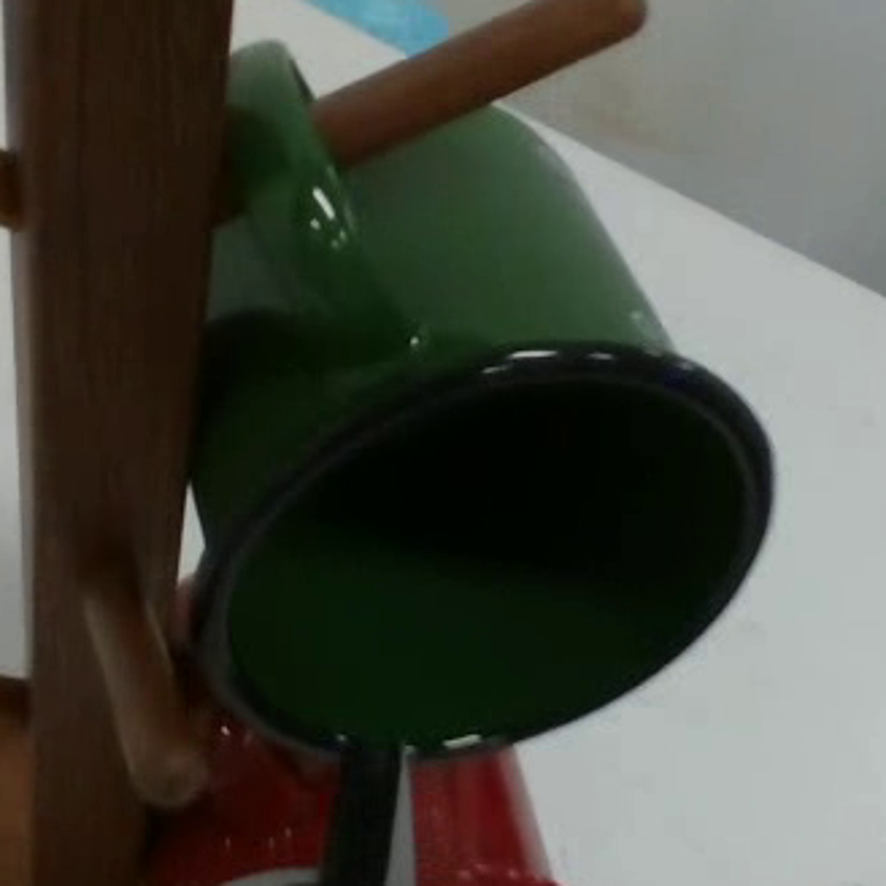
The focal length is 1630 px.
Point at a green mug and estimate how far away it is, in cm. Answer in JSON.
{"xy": [482, 503], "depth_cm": 29.5}
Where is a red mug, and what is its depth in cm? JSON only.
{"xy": [260, 846], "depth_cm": 31.6}
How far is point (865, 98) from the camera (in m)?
1.055
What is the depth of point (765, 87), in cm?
107.6
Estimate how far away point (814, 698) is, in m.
0.529
